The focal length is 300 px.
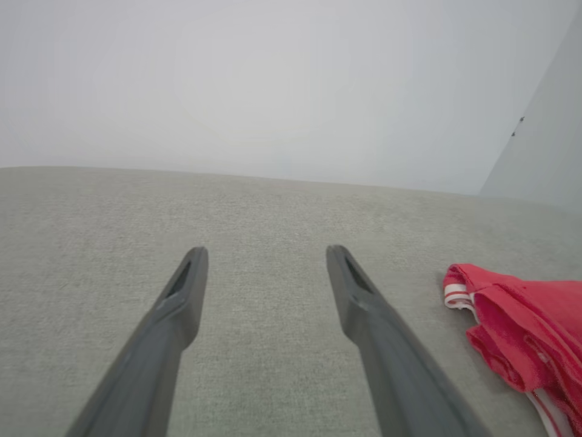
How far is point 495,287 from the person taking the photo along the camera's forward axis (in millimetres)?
240

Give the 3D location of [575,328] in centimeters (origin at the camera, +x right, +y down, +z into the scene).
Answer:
(19.9, 7.7, 21.9)

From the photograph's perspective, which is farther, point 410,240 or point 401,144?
point 401,144

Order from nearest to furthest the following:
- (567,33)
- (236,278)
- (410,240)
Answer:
(236,278) → (410,240) → (567,33)

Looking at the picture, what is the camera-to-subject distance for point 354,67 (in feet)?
1.833

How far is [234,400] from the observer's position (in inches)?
7.19

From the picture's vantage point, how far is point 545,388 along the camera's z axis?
22.1cm

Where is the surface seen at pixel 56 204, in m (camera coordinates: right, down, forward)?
(-0.264, -0.016, 0.316)

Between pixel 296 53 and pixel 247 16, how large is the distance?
10.1 centimetres

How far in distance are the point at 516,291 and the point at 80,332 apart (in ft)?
1.037

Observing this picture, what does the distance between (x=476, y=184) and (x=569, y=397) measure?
2.273 feet

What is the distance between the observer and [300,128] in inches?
23.66

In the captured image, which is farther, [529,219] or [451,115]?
[451,115]

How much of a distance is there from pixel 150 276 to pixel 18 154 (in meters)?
0.485

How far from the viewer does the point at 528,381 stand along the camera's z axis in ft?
0.672

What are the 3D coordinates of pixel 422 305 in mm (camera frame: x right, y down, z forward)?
(114, 75, 272)

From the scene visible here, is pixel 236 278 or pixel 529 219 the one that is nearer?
pixel 236 278

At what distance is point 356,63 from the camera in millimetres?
554

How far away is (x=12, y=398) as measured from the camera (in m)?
0.159

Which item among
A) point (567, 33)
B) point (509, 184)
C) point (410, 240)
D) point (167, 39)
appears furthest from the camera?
point (509, 184)

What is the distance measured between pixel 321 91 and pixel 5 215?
514 millimetres

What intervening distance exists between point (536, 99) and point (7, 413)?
97.9 cm

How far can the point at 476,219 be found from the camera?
1.433ft
